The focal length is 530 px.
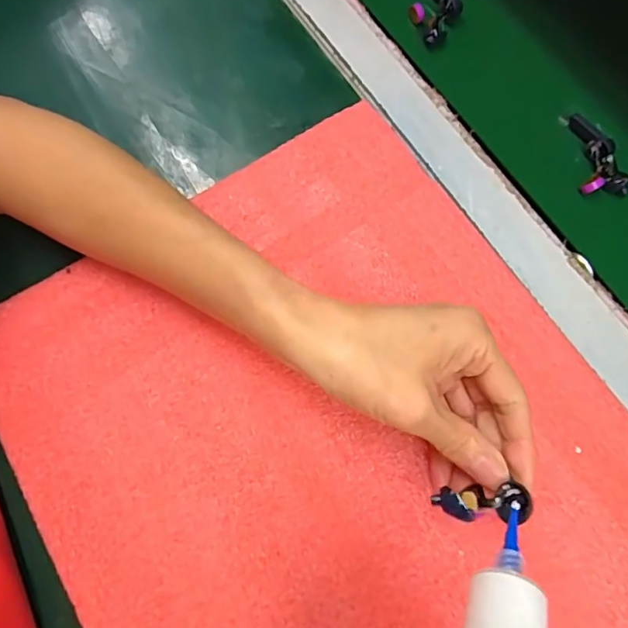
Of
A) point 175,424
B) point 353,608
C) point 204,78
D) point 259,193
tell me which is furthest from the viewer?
point 204,78

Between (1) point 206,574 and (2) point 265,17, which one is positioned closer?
(1) point 206,574

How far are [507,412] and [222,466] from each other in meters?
0.137

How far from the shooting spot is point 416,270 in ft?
0.941

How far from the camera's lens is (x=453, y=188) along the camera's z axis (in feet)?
1.013

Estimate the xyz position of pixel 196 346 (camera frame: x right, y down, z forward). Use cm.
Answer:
(-6.2, 1.7, 28.2)

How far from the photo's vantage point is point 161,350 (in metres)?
0.282

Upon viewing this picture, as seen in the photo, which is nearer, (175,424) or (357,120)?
(175,424)

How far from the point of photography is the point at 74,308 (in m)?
0.289

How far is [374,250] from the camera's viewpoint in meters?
0.291

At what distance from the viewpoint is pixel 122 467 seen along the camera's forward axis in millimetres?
264

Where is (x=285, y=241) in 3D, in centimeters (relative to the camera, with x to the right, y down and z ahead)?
(-1.6, -4.1, 29.6)

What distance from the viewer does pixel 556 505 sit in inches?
9.88

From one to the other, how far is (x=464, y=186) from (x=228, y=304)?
0.544 feet

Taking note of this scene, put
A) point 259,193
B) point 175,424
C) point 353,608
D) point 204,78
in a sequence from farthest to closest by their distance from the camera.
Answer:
point 204,78, point 259,193, point 175,424, point 353,608

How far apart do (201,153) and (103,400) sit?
6.23 inches

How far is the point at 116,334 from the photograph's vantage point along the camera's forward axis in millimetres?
285

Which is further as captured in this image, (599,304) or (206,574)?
(599,304)

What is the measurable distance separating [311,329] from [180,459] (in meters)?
0.105

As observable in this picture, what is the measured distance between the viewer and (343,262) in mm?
291

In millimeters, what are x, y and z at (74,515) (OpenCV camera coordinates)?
(-114, 96, 257)

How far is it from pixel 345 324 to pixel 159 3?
0.992ft

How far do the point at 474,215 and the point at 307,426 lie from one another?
0.154 m
